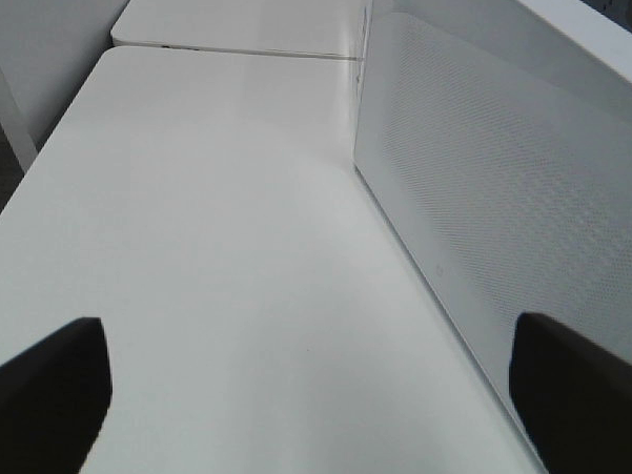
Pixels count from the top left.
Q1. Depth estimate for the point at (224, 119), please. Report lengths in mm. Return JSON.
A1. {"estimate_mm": 595}

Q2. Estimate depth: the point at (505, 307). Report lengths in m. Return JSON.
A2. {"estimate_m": 0.345}

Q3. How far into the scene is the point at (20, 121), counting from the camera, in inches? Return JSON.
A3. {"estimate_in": 22.8}

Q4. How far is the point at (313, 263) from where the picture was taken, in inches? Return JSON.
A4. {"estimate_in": 18.1}

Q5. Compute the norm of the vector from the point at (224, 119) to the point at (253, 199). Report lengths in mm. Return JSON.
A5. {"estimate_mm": 138}

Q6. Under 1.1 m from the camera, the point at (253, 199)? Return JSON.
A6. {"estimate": true}

